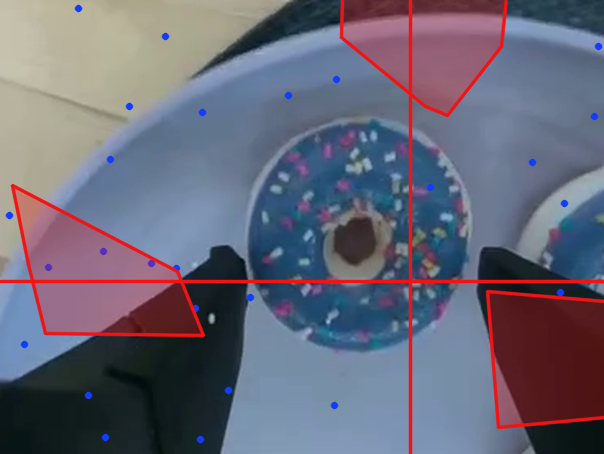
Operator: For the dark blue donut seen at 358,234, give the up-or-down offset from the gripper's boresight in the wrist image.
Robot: 0.9cm up
